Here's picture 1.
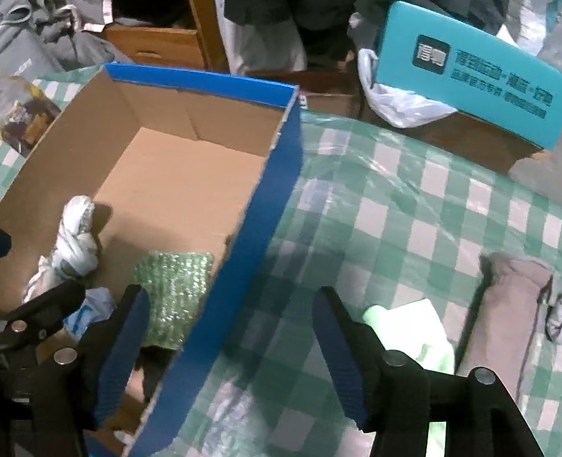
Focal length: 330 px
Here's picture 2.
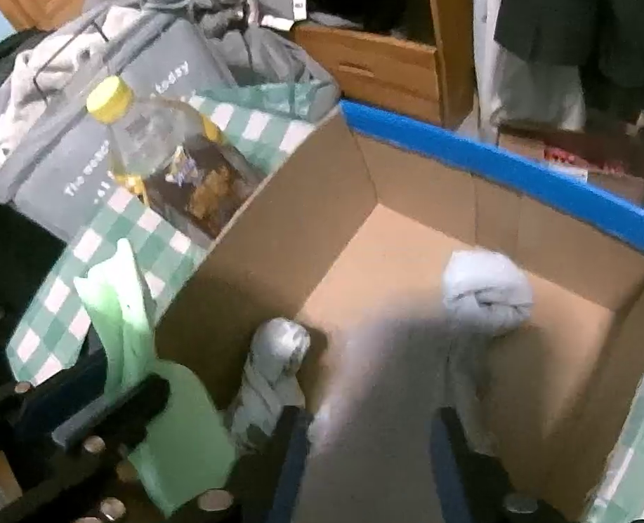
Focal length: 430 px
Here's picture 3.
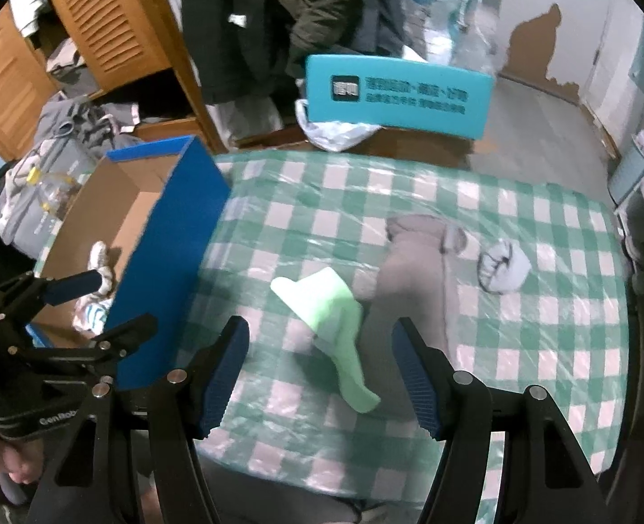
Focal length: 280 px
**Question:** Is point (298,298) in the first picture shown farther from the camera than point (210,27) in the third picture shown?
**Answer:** no

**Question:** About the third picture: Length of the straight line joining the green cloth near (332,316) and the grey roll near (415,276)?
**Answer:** 9.5cm

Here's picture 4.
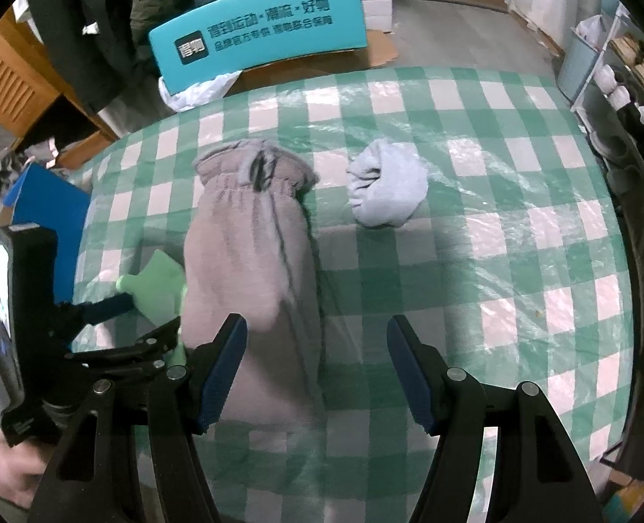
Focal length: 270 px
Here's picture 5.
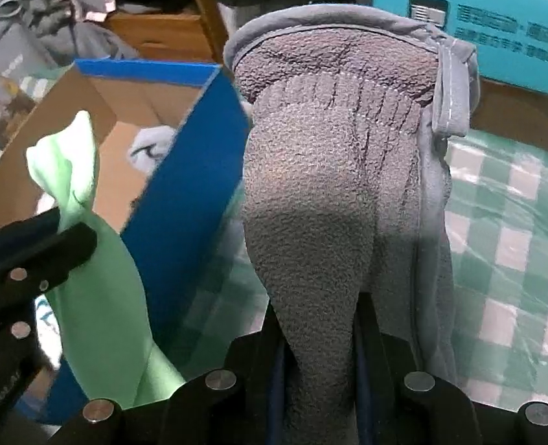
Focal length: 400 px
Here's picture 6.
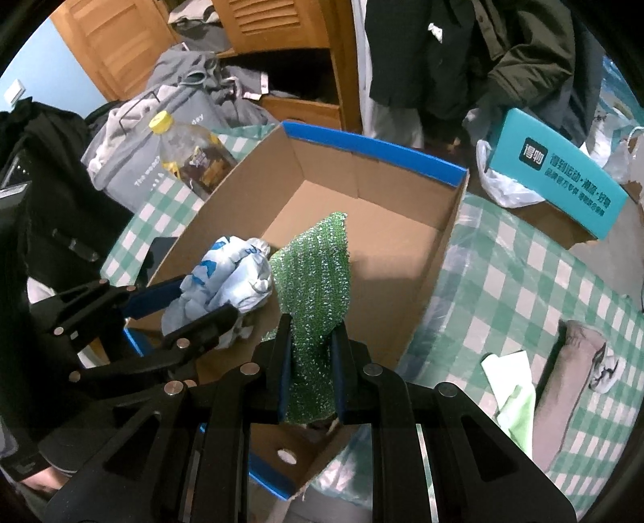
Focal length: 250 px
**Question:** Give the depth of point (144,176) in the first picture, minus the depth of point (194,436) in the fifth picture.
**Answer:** 29.1cm

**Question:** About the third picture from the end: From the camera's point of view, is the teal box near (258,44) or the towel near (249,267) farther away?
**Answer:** the teal box

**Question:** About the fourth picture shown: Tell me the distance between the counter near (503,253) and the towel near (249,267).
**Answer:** 19.1cm

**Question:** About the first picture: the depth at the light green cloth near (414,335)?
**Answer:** 27.9cm

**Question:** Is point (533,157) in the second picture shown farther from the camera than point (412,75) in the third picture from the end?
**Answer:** yes

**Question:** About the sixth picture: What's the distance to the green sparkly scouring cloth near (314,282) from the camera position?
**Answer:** 11.9cm

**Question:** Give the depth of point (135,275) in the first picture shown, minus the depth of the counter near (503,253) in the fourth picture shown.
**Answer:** 10.9cm

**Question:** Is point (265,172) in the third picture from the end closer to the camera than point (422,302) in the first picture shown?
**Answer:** yes

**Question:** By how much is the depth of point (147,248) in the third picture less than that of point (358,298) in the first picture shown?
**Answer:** 5.6cm

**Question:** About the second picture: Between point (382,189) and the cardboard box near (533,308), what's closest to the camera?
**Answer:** the cardboard box near (533,308)

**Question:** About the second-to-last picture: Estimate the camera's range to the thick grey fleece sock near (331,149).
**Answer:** 10.8cm

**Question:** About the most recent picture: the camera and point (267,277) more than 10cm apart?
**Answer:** yes

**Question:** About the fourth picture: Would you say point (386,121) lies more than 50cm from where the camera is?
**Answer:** no

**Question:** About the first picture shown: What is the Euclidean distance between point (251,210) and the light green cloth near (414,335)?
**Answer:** 19.5cm

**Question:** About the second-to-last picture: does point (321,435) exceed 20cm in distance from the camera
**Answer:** no

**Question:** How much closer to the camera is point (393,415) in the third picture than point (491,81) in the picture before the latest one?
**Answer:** 21.9cm

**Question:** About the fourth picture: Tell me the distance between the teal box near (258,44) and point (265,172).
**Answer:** 31.2cm

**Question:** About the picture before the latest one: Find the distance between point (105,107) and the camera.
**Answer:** 46.5cm

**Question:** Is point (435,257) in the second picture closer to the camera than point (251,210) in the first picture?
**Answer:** no

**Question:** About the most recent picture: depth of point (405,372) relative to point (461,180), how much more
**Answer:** 3.2cm

